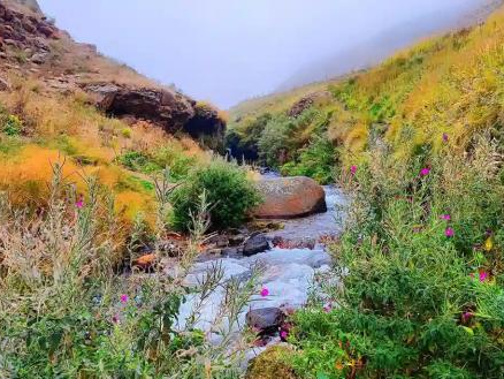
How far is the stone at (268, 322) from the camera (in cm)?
439.1
